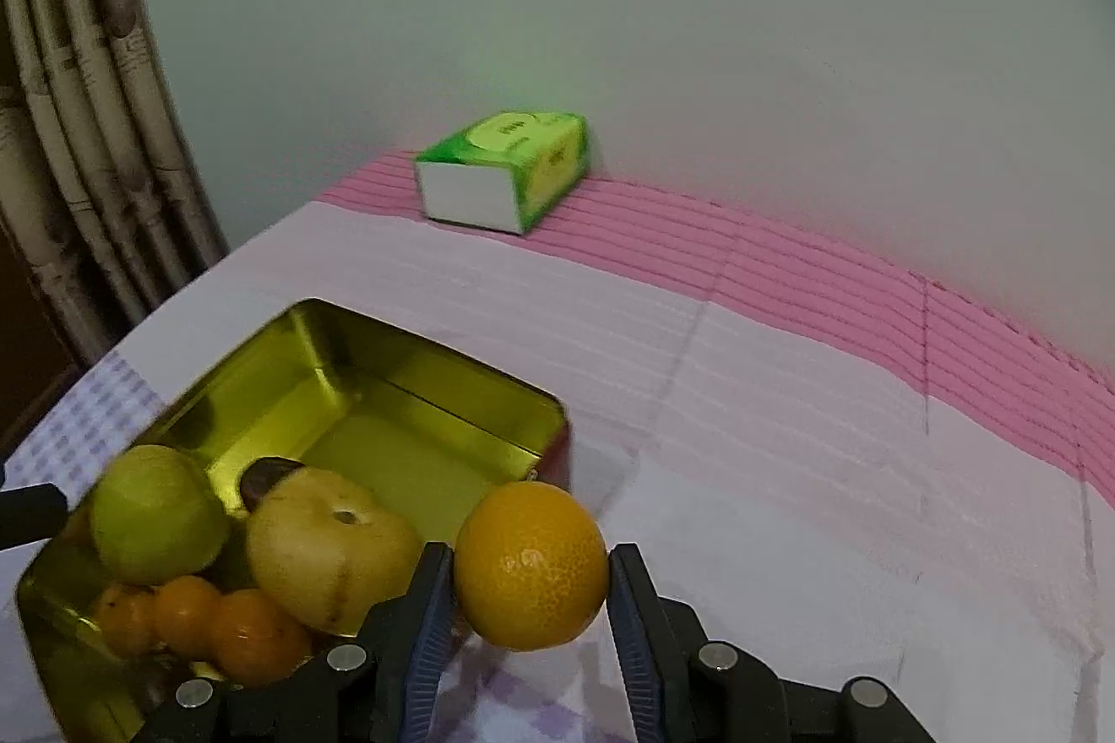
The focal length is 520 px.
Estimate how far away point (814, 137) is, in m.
0.308
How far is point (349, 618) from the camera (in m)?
0.157
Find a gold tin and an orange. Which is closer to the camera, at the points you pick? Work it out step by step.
Gold tin: pixel (332, 387), depth ≈ 28.3 cm
Orange: pixel (530, 555), depth ≈ 10.3 cm
Comparison: 10.3 < 28.3
Answer: orange
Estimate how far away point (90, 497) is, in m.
0.185
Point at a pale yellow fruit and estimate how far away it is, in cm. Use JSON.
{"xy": [328, 551], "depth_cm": 15.5}
